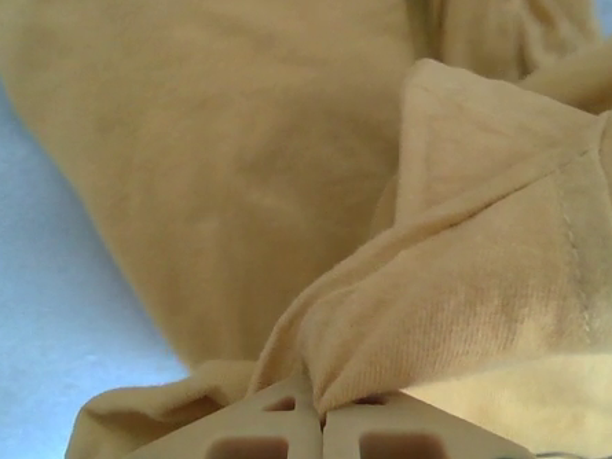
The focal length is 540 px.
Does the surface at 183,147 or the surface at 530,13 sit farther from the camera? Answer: surface at 530,13
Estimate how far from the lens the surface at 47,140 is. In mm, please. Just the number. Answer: 151
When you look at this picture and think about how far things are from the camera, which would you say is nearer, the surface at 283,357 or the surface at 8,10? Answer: surface at 283,357
